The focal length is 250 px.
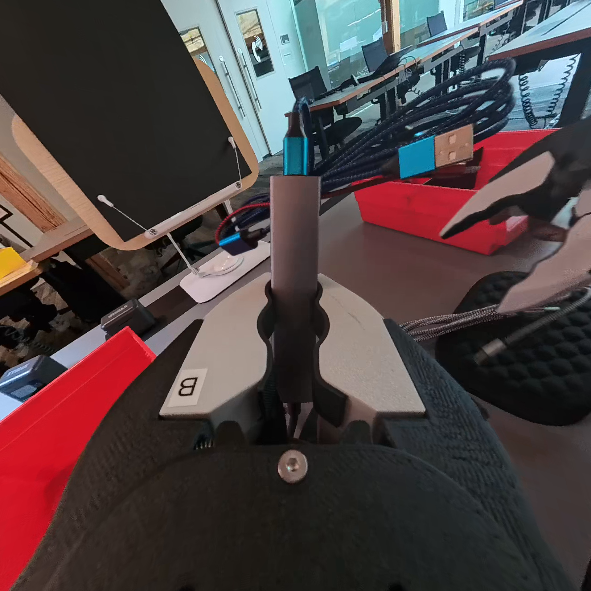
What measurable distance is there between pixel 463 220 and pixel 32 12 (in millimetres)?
635

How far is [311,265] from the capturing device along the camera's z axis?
0.357 ft

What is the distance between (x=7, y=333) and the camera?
1761mm

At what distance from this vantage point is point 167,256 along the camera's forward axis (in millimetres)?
2714

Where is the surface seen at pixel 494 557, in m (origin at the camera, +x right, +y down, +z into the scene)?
(0.031, 0.040, 0.038)

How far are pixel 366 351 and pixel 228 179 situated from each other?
1.708 feet

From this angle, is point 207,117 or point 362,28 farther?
point 362,28

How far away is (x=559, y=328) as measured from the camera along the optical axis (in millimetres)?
250

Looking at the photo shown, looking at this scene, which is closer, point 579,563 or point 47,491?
point 579,563

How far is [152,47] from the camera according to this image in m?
0.419

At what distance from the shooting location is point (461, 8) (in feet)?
13.902

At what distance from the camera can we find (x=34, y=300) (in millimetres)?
1875

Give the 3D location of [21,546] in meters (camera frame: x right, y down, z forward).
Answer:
(-0.271, 0.248, 0.246)

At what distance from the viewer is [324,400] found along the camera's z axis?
0.241ft

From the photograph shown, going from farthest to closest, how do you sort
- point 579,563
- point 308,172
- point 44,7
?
1. point 44,7
2. point 579,563
3. point 308,172

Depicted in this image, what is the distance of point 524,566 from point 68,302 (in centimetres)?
240.8

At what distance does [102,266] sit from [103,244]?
108.3 centimetres

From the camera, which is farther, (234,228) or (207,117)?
(207,117)

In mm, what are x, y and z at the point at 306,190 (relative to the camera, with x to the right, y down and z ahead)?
(5, -42, 100)

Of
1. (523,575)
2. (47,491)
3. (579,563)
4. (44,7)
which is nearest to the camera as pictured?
(523,575)

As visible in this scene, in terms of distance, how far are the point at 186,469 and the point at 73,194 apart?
0.527 metres

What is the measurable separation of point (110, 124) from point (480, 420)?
582 millimetres

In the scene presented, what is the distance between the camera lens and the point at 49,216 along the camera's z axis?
1.982 meters
